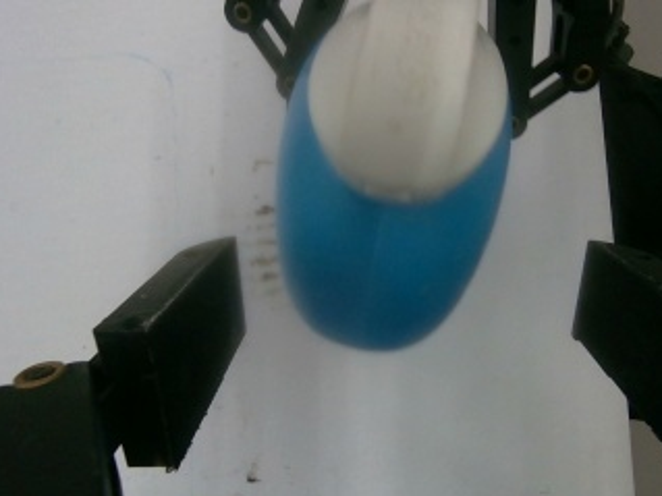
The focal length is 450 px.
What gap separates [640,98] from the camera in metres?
0.417

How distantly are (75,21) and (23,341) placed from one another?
0.226 m

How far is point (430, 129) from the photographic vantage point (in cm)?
7.1

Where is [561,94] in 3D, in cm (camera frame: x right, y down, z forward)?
(6.6, -4.4, 12.4)

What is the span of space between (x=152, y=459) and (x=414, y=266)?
0.192ft

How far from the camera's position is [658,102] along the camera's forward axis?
413mm

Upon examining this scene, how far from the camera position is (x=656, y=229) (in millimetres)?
416

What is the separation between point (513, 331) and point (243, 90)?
0.824 ft

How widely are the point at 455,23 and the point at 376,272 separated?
0.160 ft

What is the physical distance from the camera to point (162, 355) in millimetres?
73

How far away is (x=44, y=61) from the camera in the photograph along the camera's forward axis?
332 mm

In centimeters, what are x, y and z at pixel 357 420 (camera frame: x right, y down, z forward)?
(1.9, 11.6, 30.2)

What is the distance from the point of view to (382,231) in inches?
3.48

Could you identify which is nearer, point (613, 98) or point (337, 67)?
point (337, 67)

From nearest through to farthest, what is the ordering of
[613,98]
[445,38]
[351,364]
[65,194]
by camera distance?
[445,38], [351,364], [65,194], [613,98]

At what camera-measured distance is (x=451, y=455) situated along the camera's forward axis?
11.67 inches

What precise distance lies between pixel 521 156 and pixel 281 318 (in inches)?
7.92

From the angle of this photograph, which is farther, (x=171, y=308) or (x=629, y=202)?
(x=629, y=202)

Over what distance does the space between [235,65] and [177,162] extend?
0.263 ft

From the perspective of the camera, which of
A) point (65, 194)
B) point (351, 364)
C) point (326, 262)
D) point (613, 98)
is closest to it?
point (326, 262)

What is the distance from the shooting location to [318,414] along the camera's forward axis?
0.996 feet

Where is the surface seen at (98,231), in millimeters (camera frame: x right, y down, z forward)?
(-159, -11, 321)
